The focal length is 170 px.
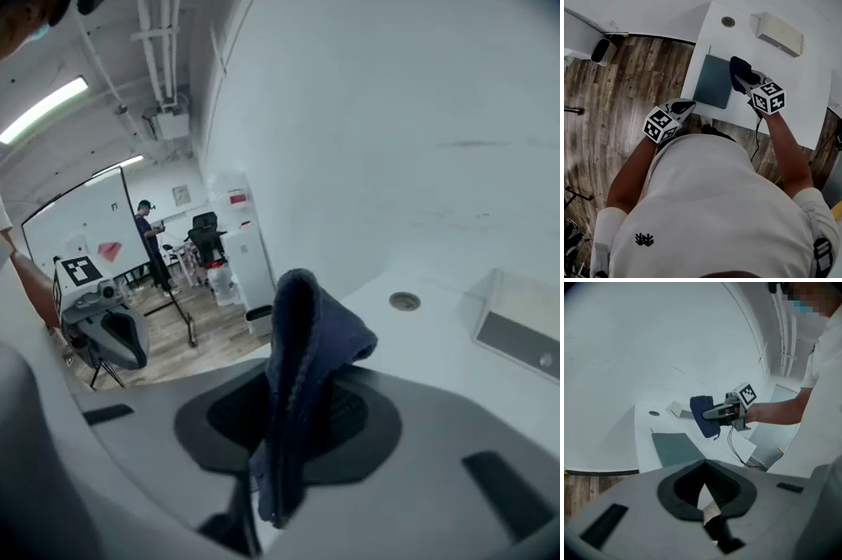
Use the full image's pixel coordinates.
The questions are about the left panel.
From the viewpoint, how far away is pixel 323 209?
2.005 feet

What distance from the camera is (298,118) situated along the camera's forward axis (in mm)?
497

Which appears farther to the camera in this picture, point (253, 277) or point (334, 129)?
point (253, 277)

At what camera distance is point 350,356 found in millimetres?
89

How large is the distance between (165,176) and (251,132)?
13.246ft

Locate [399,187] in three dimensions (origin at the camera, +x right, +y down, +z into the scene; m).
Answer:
(0.288, -0.225, 0.327)

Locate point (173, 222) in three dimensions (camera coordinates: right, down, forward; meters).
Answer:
(-2.660, -1.409, 3.803)

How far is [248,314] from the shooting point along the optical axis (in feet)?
4.632

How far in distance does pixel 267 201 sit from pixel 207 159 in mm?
2163

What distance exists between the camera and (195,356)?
1309 mm

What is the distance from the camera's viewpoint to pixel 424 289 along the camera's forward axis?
1.034ft

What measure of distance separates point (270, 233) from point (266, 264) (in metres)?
0.309

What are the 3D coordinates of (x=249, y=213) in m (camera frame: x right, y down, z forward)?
(-0.240, -0.514, 1.264)

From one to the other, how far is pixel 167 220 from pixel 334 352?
485.2 cm

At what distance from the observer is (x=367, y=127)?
0.319m

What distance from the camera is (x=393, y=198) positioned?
13.82 inches

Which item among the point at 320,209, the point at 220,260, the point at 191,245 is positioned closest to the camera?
the point at 320,209

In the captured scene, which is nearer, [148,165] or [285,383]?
[285,383]

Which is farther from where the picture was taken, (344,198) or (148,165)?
(148,165)

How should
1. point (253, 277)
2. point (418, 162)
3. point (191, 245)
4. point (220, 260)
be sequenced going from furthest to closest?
1. point (191, 245)
2. point (220, 260)
3. point (253, 277)
4. point (418, 162)

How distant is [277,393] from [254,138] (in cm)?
119.5

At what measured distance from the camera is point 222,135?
4.289 feet

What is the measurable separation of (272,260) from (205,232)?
3.817ft
